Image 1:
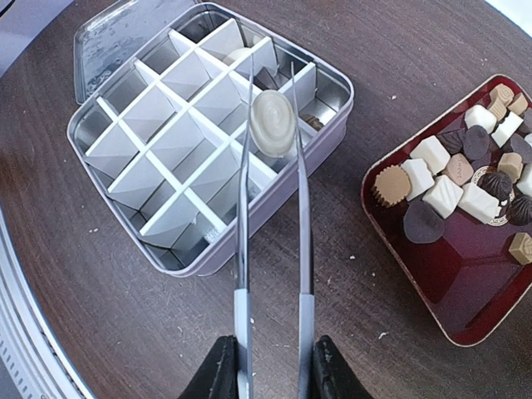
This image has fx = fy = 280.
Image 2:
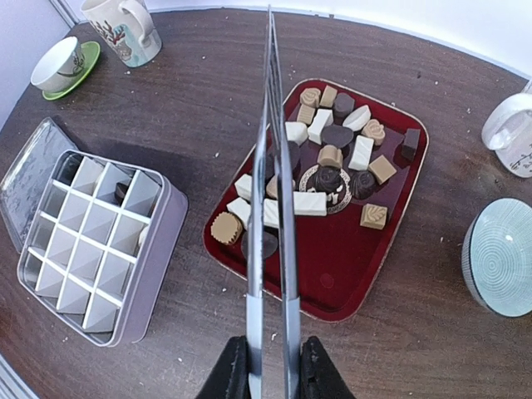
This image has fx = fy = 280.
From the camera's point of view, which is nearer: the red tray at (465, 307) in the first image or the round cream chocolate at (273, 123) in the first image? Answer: the round cream chocolate
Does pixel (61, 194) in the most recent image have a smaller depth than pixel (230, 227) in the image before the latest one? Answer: no
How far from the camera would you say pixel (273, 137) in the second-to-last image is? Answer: 14.3 centimetres
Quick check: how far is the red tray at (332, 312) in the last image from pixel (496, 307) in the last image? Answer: 15.6 centimetres
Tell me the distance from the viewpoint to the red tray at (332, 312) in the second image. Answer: 24.5 centimetres
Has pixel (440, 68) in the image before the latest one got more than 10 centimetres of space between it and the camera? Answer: yes
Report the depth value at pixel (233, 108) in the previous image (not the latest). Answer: 23.8 centimetres
